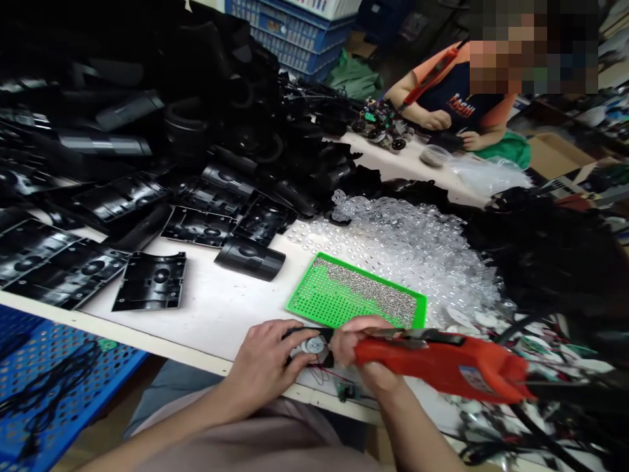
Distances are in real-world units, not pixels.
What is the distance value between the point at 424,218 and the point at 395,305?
0.257 m

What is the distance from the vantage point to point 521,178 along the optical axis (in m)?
0.878

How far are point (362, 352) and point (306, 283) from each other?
7.34 inches

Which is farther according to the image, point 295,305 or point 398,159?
point 398,159

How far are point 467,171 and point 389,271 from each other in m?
0.702

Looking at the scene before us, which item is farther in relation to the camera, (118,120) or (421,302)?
(421,302)

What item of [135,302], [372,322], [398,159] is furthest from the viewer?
[398,159]

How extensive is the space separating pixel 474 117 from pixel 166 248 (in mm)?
1324

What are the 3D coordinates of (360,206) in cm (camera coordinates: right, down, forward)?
(10.2, -9.0, 48.6)

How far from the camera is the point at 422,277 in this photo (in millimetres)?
485

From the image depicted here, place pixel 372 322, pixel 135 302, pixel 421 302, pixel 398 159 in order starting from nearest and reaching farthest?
pixel 372 322
pixel 135 302
pixel 421 302
pixel 398 159

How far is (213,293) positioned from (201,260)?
3.02 inches

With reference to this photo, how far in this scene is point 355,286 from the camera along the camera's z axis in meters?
0.409

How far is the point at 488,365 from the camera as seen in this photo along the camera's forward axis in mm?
121

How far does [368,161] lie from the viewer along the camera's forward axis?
0.708m

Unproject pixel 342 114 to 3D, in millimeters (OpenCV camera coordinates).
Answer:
(92, -548, 733)

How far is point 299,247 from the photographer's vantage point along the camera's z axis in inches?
16.89

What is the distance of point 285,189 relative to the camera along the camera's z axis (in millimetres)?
409

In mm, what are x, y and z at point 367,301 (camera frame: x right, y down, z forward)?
(98, 165, 400)

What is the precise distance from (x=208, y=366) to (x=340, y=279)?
0.269m

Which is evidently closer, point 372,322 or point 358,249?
point 372,322

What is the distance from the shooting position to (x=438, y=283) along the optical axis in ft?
1.600

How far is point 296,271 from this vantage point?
1.310 feet
